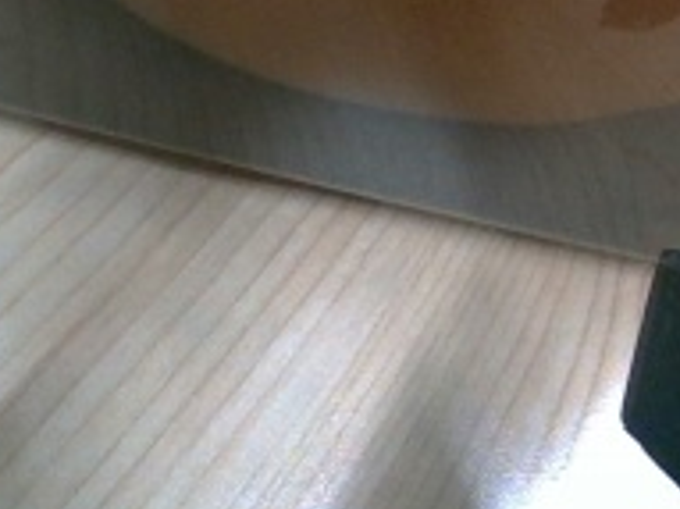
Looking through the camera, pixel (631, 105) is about 9.2cm away.
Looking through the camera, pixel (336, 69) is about 9.3cm away.
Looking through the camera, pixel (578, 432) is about 13.2cm away.
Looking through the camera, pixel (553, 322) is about 14.1cm away.
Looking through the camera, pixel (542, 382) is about 13.4cm away.
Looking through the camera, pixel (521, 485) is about 12.5cm away.
